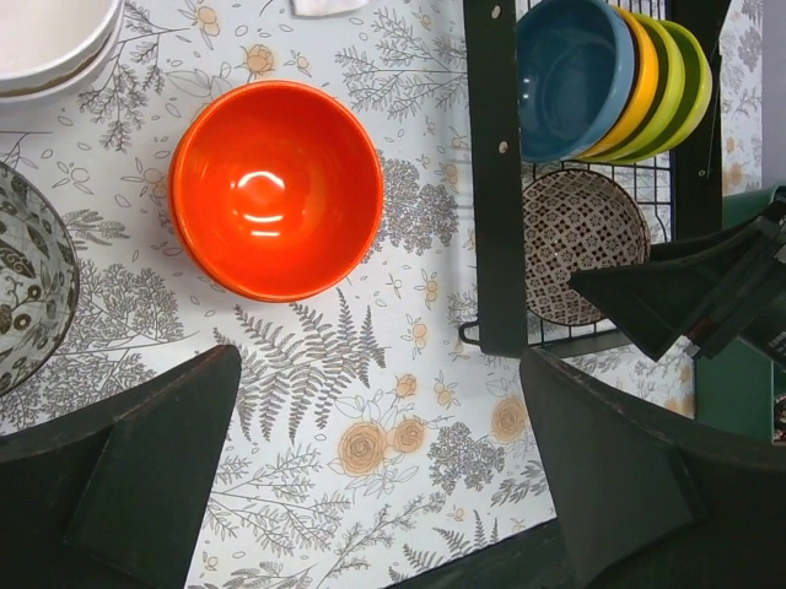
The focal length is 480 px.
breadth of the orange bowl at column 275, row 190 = 11.0 cm
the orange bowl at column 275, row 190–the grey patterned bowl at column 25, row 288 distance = 13.8 cm
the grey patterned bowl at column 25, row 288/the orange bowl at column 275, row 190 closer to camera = the grey patterned bowl
